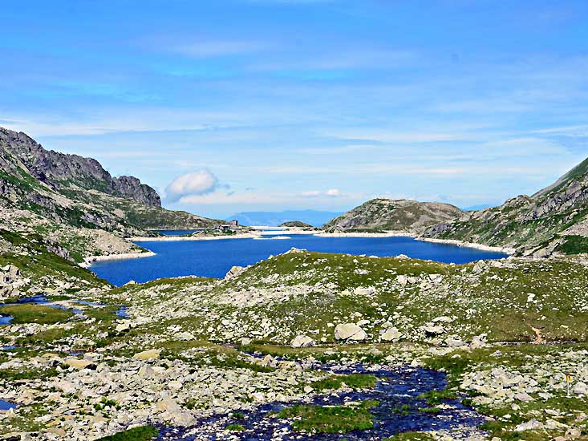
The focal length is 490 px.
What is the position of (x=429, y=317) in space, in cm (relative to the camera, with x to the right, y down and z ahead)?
(1627, 1175, 5918)

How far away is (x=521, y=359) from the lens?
4393 centimetres

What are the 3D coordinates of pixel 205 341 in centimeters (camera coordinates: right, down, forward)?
(-1025, 1405, 5654)

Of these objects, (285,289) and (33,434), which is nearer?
(33,434)

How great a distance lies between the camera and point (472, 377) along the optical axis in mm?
40544

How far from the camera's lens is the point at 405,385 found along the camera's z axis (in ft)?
133

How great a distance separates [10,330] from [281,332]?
35003 millimetres

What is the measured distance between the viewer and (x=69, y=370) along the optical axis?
41294 millimetres

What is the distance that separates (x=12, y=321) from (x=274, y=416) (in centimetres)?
5416

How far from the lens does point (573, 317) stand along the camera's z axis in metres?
55.6

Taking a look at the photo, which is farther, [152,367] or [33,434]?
[152,367]

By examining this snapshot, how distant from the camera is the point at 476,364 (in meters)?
44.1

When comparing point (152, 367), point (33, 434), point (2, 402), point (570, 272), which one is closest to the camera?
point (33, 434)

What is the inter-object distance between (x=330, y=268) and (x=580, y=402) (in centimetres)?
4531

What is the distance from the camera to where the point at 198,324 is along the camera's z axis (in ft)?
205

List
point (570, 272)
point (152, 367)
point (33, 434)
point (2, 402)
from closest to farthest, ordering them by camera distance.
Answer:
1. point (33, 434)
2. point (2, 402)
3. point (152, 367)
4. point (570, 272)

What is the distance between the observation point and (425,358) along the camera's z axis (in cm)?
4737

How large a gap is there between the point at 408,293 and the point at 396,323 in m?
9.23

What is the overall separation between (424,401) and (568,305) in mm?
31560

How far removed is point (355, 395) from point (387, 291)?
105 ft

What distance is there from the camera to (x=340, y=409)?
33.9 meters

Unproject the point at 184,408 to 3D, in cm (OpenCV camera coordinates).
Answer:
(-751, 1296, 3348)

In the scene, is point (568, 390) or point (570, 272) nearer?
point (568, 390)
